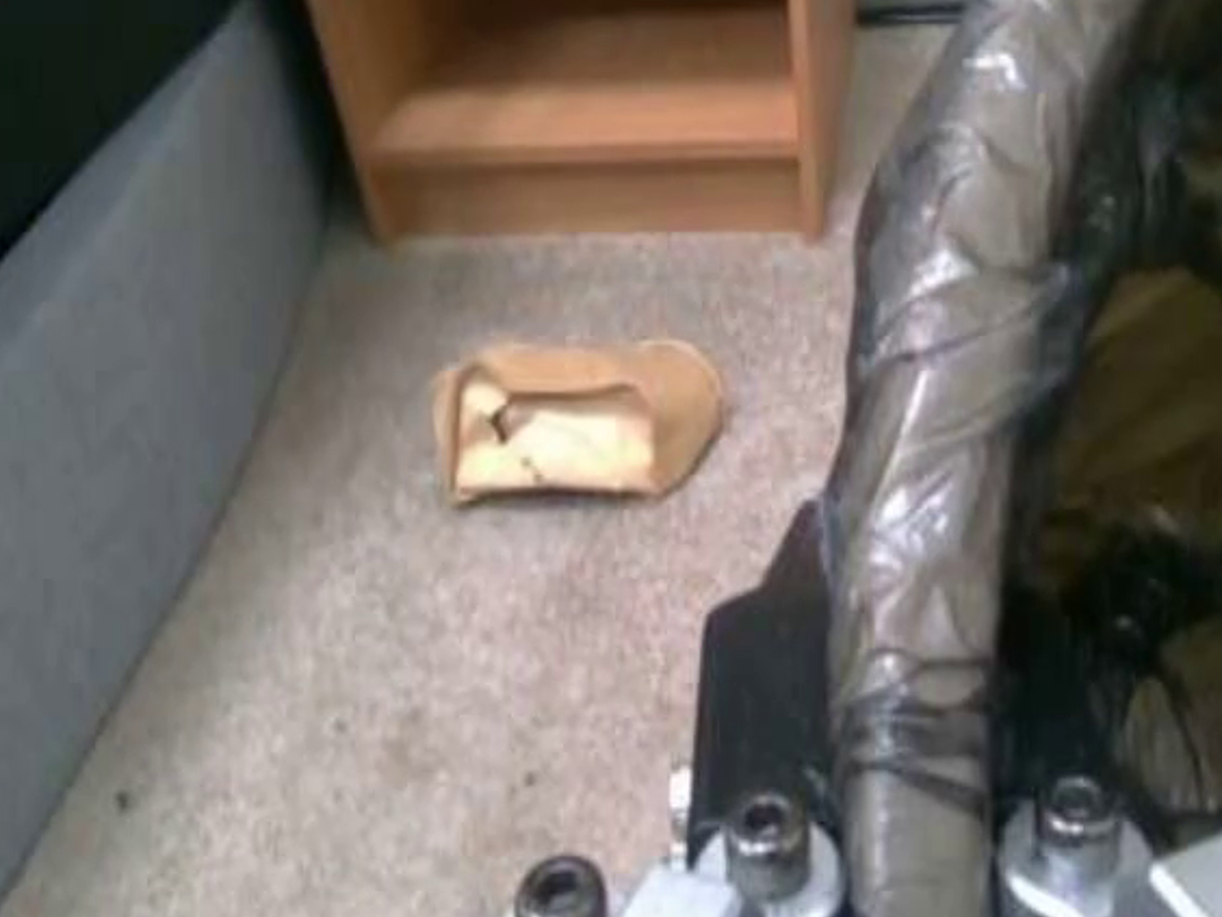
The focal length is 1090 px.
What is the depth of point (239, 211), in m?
0.786
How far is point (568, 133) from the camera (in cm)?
93.3
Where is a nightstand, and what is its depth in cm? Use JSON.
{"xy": [601, 115], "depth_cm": 94.4}
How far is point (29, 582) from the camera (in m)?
0.602
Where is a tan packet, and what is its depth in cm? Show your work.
Location: (577, 421)
Endpoints: (434, 426), (724, 416)
Apparent size = √((724 − 434)² + (426 − 416)²) = 290 px
True size ≈ 20.2 cm
Distance from the camera = focal length × true size ÷ apparent size = 1090 × 20.2 ÷ 290 = 75.9 cm
